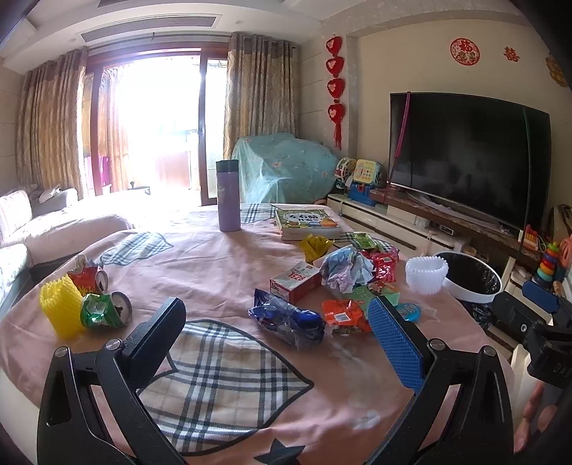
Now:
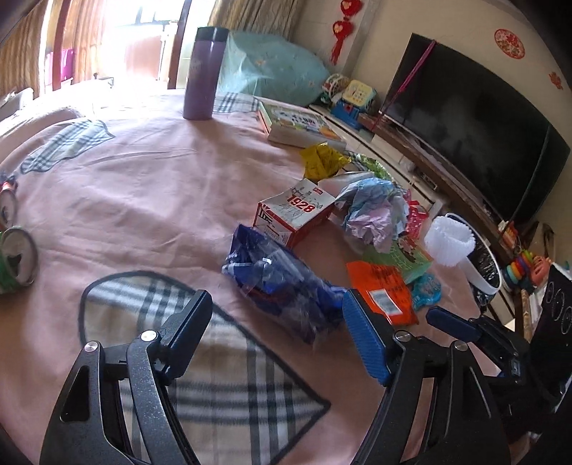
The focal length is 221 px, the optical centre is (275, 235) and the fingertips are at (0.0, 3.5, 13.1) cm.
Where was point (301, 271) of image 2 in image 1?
[285, 305]
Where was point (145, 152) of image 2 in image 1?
[197, 257]
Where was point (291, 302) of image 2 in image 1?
[281, 322]
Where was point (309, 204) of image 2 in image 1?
[302, 276]
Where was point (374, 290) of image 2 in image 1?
[338, 313]
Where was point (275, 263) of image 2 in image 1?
[272, 303]
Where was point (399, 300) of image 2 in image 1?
[353, 315]
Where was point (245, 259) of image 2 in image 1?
[258, 305]
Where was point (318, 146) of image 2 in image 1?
[308, 238]
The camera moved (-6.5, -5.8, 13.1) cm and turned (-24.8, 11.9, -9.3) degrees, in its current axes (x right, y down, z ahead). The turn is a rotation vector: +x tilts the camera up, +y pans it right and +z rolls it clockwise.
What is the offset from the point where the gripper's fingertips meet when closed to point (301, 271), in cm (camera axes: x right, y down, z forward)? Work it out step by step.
In image 1: (285, 305)
Lens distortion: small
Without the rotation = (285, 305) rotated by (24.8, -11.9, 9.3) degrees = (235, 204)
Shift in y = 204 - 271 = -67 px
Pixels from centre = 204 - 235 = -31 px
Depth = (focal length · move down - pixels from centre · move ahead) / shift = (221 · (-5.8) - (-31) · 13.1) / (-67) = (-1281.8 - (-406.1)) / (-67) = -875.7 / (-67) = 13.1 cm
Right of the camera = (x - centre x) · depth / focal length = (301 - 275) · 13.1 / 221 = 1.5 cm
Down from the camera = (y - centre y) · depth / focal length = (271 - 235) · 13.1 / 221 = 2.1 cm
Offset = (right, down, depth) - fingertips = (1.5, 2.1, 13.1) - (0.0, 3.5, 13.1) = (1.5, -1.4, 0.0) cm
Between the fingers? maybe
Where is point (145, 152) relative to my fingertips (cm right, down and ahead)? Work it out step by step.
In image 1: (197, 257)
Lens distortion: too large to triangulate
Estimated depth ≈ 25.8 cm
Right of the camera ≈ -18.4 cm
Down from the camera ≈ -11.7 cm
Offset = (right, down, depth) - fingertips = (-18.4, -11.7, 25.8) - (0.0, 3.5, 13.1) = (-18.4, -15.2, 12.7) cm
Between the fingers? no
